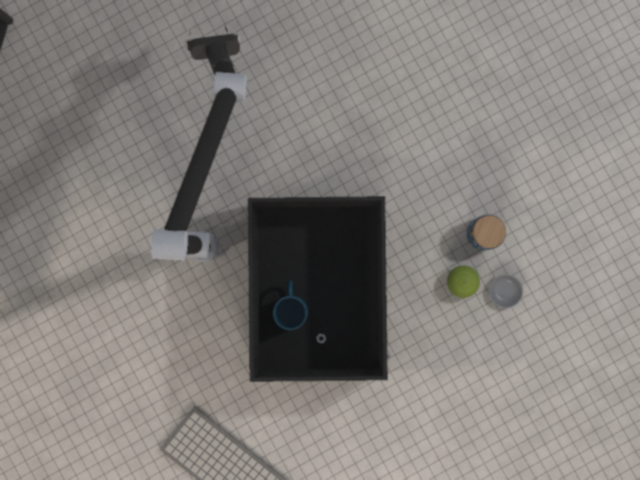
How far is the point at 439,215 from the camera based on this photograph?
106.69 inches

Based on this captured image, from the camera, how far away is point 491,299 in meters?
2.680

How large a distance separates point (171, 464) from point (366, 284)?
62.5 cm

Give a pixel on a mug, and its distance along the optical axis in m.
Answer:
[290,310], 2.699 m

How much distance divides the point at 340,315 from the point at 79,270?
62.7 cm

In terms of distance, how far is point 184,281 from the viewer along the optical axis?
8.892ft

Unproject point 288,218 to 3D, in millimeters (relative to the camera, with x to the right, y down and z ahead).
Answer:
(-75, -51, 2710)

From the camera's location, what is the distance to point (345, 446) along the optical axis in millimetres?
2695

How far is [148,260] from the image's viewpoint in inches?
106.79

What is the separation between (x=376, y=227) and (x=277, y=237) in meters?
0.235

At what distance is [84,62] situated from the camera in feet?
8.952

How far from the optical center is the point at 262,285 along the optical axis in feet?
8.875

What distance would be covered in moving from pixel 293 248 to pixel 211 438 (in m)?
0.485

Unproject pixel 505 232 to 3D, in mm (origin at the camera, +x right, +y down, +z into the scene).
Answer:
(420, -17, 2596)

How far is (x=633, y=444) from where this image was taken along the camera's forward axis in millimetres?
2689
